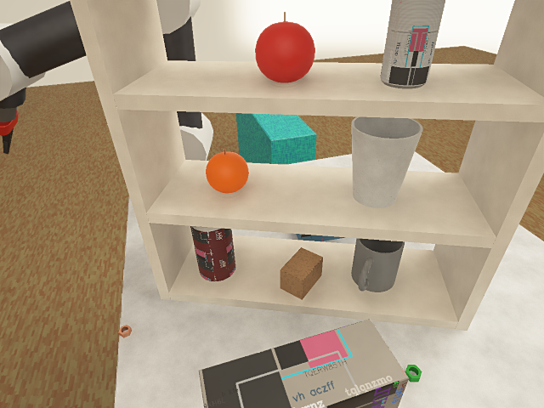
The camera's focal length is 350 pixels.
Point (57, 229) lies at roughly 189 centimeters from the camera.
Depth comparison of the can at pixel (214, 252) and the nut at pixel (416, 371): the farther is the can.
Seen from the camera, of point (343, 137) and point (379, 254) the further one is point (343, 137).
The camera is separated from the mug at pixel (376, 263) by 55 centimeters.
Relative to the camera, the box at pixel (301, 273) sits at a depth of 57 centimeters.
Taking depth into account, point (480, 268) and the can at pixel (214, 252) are 39 centimeters apart.
